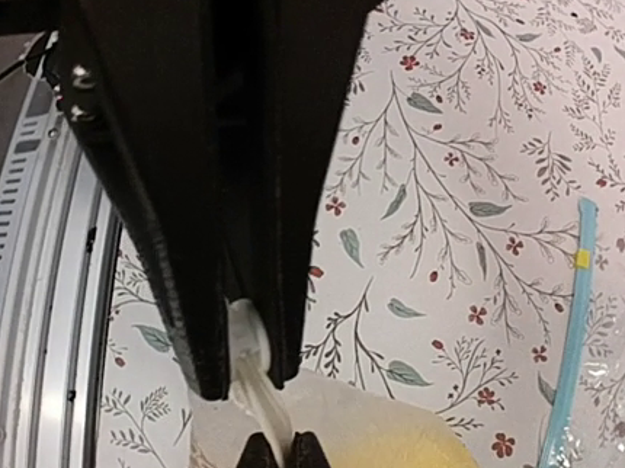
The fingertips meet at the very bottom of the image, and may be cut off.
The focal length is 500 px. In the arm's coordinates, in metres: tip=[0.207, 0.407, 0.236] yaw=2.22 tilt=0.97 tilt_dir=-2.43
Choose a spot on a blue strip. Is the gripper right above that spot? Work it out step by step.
Blue strip: pixel (553, 452)
Going straight down, the gripper lands at: (316, 455)
Offset right in the image ≈ 0.159 m
Offset up in the image ≈ -0.019 m
Image right, in the arm's axes = (cos(yaw), sin(yaw)) = (cos(2.22), sin(2.22)) = (-0.605, 0.797)
Image up, in the arm's axes = (-sin(yaw), cos(yaw)) = (-0.797, -0.605)
Move = offset right · image right + offset up · image up = 0.159 · (-0.605, 0.797) + (-0.019) · (-0.797, -0.605) = (-0.081, 0.138) m
Target = tip + move = (0.207, 0.407) + (-0.081, 0.138) = (0.126, 0.545) m
Length of the move = √((-0.081)² + 0.138²) = 0.160 m
Lined up (within 0.02 m)? 0.160 ≥ 0.02, so no
